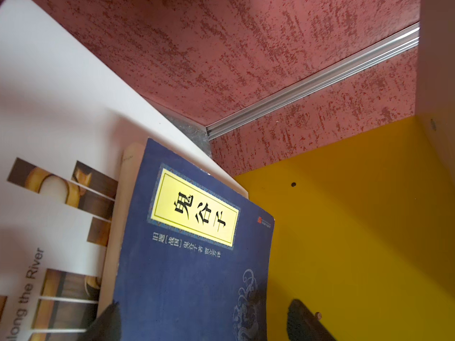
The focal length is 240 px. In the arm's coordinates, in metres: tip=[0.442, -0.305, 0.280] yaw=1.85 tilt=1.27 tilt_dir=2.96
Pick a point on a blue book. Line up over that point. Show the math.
Blue book: at (192, 252)
Spot straight below the gripper: (110, 323)
Error right in the picture: about 0.045 m
Error up in the picture: about 0.041 m
Picture right, in the arm's axes = (cos(yaw), sin(yaw)) = (cos(1.85), sin(1.85)) = (-0.276, 0.961)
Picture up, in the arm's axes = (-sin(yaw), cos(yaw)) = (-0.961, -0.276)
Move = error right * picture right + error up * picture up = 0.045 * (-0.276, 0.961) + 0.041 * (-0.961, -0.276) = (-0.052, 0.032) m
New position = tip + move = (0.442, -0.305) + (-0.052, 0.032) = (0.390, -0.273) m
Length of the move = sqrt((-0.052)^2 + 0.032^2) = 0.061 m
Lined up already (within 0.02 m)? 0.061 >= 0.02, so no
